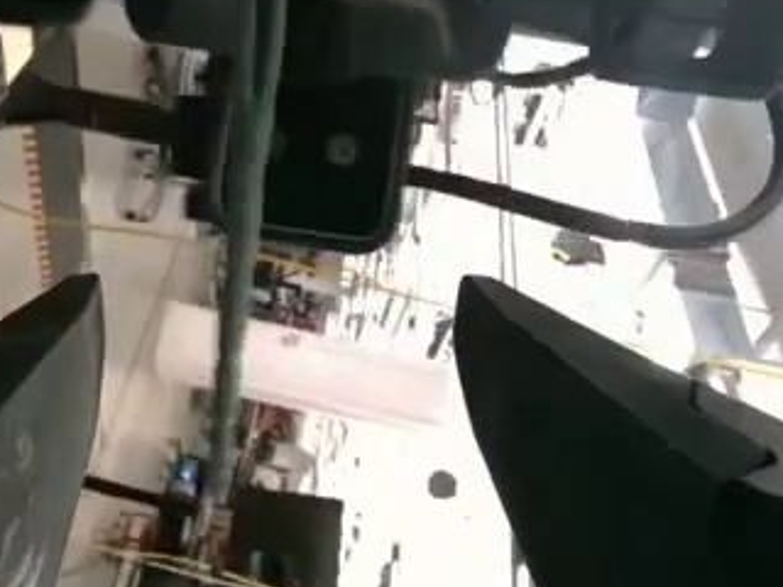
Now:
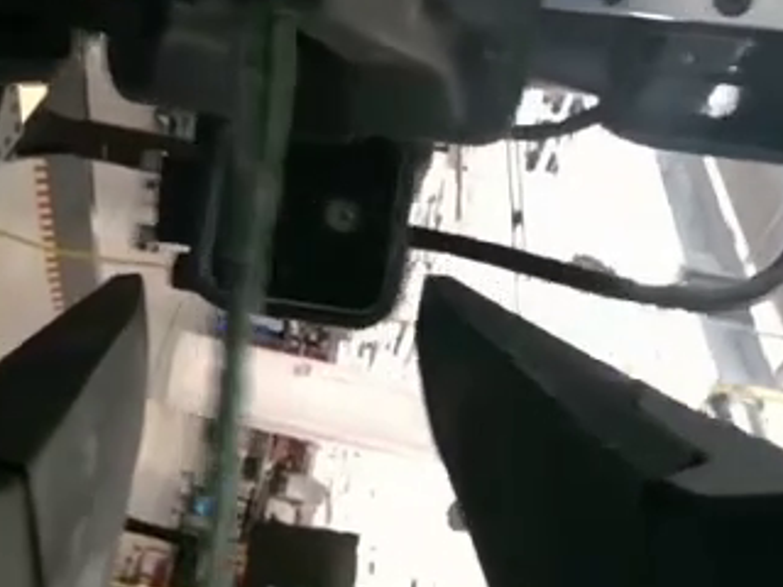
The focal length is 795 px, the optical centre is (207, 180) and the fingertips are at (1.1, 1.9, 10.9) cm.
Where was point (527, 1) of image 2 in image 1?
out of view
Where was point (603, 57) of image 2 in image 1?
[588, 5]
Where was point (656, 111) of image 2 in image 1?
[638, 56]
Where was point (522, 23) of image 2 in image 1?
out of view
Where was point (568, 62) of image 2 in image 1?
[555, 9]
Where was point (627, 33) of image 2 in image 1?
out of view
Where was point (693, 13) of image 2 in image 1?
out of view
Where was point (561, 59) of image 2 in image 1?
[548, 7]
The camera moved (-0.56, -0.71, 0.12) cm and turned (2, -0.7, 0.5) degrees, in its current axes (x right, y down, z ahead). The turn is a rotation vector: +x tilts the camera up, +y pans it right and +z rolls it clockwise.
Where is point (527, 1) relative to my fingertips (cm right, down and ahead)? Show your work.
Match in image 1: out of view, so can't triangulate
Estimated depth ~ 13.2 cm
Right of the camera = (x - centre x) * depth / focal length = (527 - 207) * 13.2 / 795 = 5.3 cm
Down from the camera = (y - centre y) * depth / focal length = (1 - 180) * 13.2 / 795 = -3.0 cm
Offset = (right, down, depth) - fingertips = (5.3, -3.0, 13.2) - (1.1, 1.9, 10.9) = (4.2, -4.9, 2.3) cm
Between the fingers? no
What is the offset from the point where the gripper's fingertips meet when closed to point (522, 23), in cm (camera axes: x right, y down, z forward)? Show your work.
Match in image 1: out of view, so can't triangulate
Estimated depth ~ 13.3 cm
Right of the camera = (x - centre x) * depth / focal length = (522 - 207) * 13.3 / 795 = 5.3 cm
Down from the camera = (y - centre y) * depth / focal length = (23 - 180) * 13.3 / 795 = -2.6 cm
Offset = (right, down, depth) - fingertips = (5.3, -2.6, 13.3) - (1.1, 1.9, 10.9) = (4.2, -4.5, 2.4) cm
Between the fingers? no
